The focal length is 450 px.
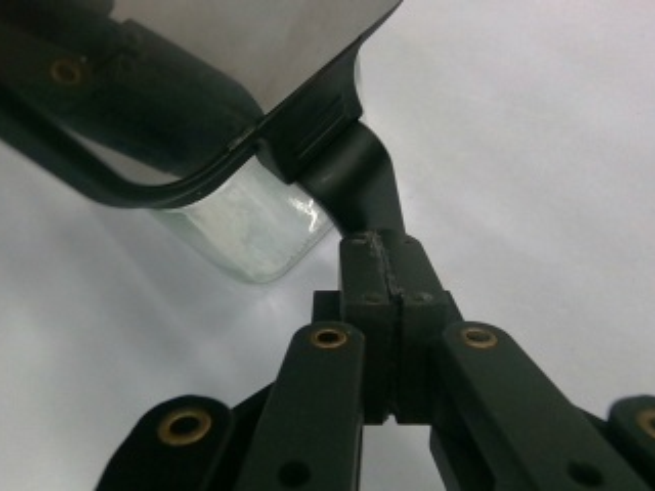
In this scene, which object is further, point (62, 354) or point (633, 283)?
point (62, 354)

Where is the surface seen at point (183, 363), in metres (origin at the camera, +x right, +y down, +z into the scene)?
(-0.051, 0.042, 0.159)

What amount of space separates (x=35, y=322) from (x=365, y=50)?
0.179 meters

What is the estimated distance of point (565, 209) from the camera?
0.155 m

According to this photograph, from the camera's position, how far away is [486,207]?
0.161 metres

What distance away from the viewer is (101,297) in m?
0.176

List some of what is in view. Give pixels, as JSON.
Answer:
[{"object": "clear jar", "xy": [246, 232]}]

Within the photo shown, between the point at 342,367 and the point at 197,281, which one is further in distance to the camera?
the point at 197,281

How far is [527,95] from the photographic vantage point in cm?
17.6

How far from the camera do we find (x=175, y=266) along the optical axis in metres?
0.175

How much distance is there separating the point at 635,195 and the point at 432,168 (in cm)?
7.1

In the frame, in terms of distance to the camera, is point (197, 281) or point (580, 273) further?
point (197, 281)

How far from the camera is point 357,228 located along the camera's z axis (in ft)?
0.323

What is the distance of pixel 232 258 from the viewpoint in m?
0.172

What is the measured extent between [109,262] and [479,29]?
0.187m

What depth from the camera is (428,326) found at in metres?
0.076

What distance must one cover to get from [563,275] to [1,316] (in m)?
0.214

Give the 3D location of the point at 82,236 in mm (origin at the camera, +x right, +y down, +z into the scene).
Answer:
(-103, -4, 189)
